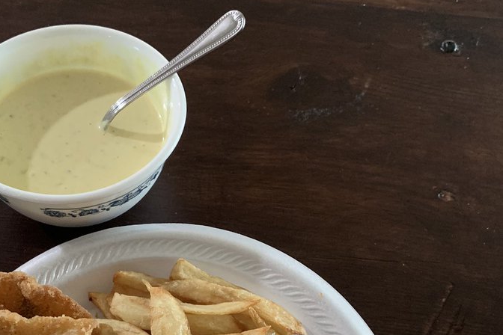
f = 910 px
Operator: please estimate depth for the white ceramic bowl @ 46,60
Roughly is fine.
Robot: The white ceramic bowl @ 46,60 sits about 45 centimeters away.
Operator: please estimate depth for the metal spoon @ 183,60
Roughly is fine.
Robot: The metal spoon @ 183,60 sits about 42 centimeters away.
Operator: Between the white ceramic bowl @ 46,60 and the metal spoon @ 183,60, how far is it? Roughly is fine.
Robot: That's roughly 7 centimeters.
